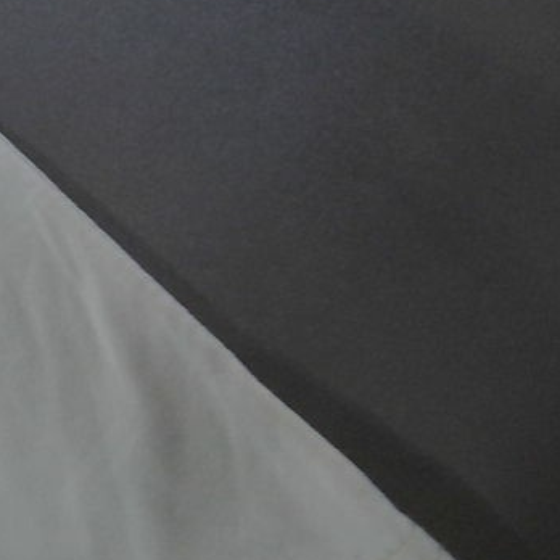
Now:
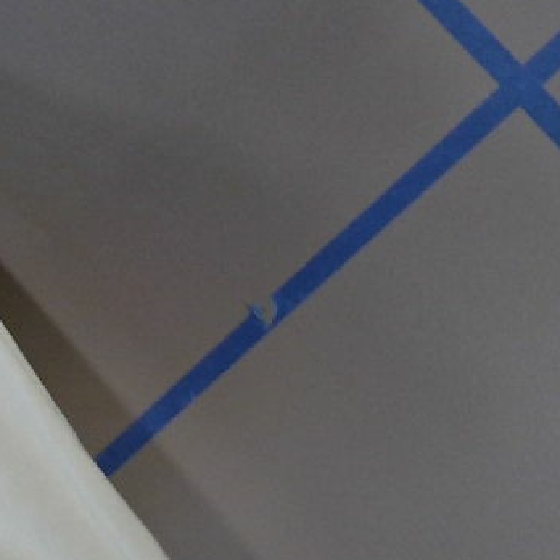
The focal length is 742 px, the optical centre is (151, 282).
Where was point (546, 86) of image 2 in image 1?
out of view
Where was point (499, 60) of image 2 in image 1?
out of view
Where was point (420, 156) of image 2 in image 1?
out of view
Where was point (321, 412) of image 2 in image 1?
out of view
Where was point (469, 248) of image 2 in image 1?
out of view
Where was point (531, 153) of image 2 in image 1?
out of view
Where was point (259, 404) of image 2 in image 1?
out of view
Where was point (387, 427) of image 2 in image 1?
out of view
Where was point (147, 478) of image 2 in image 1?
out of view
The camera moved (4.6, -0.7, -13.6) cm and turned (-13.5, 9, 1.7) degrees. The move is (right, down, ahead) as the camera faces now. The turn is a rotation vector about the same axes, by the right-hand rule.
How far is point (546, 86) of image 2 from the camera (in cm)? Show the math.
In image 1: out of view, so can't triangulate
Depth by eye ≈ 27.0 cm
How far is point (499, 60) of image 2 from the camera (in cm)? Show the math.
In image 1: out of view, so can't triangulate
Depth by eye ≈ 27.1 cm
